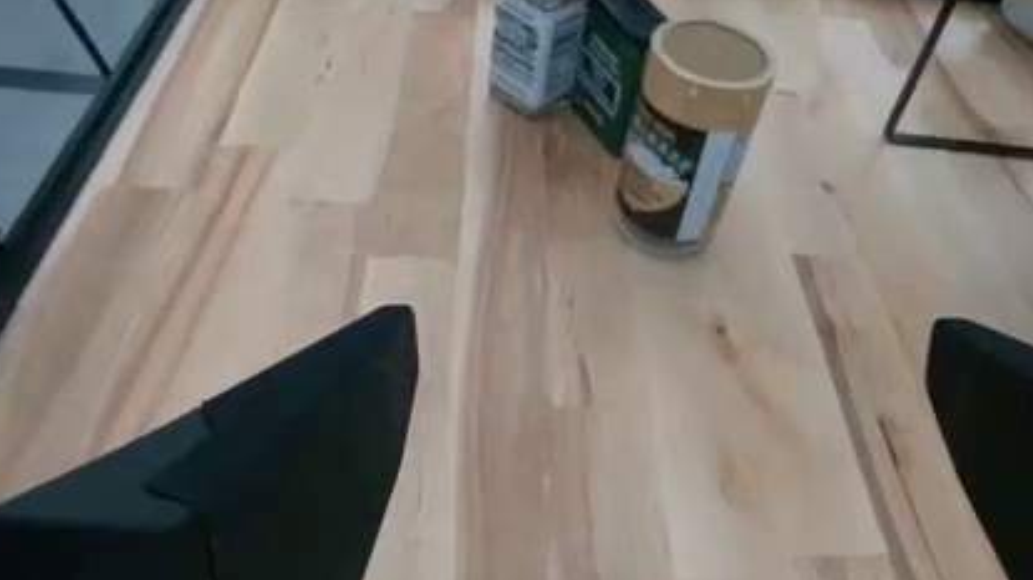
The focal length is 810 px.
Laying a cloth over one half of the frame, left or right, which half leaves the tan cylinder seen at x=710, y=65 uncovered? left
Would nudging the camera rightward bring the tan cylinder seen at x=710, y=65 closer to the middle of the view? yes
